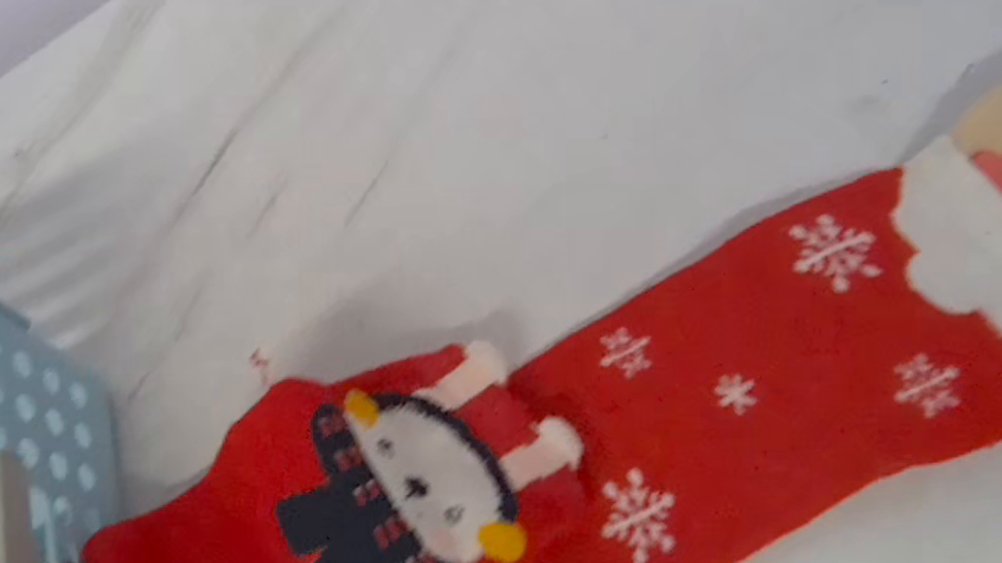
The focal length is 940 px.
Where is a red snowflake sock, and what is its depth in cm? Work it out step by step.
Position in the image: (884, 330)
Opposite edges: (758, 223), (887, 476)
Size in the image = sqrt((887 - 758)^2 + (476 - 223)^2) = 284 px
Actual size ≈ 7.7 cm
Distance from the camera = focal length * actual size / size in the image = 940 * 7.7 / 284 = 25.5 cm
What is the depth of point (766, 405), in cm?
26.5
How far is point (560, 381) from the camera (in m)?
0.294
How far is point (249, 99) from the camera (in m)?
0.392
